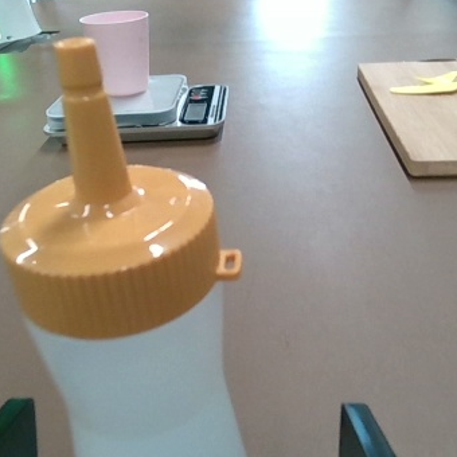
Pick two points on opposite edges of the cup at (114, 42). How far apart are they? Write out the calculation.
Physical size ≈ 9.8 cm
Edges: (114, 11), (114, 96)
Apparent size = 96 − 11 = 85 px
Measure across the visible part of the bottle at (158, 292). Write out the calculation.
Physical size ≈ 5.2 cm
Edges: (30, 330), (239, 269)
Apparent size = √((239 − 30)² + (330 − 269)²) = 218 px
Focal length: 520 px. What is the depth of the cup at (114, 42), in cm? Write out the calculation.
Distance from the camera = focal length × physical size ÷ apparent size = 520 × 9.8 ÷ 85 = 60.0 cm
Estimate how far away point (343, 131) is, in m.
0.568
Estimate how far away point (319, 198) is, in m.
0.444
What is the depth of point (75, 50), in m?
0.107
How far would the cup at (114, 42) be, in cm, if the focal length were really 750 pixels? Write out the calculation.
Distance from the camera = focal length × physical size ÷ apparent size = 750 × 9.8 ÷ 85 = 86.5 cm
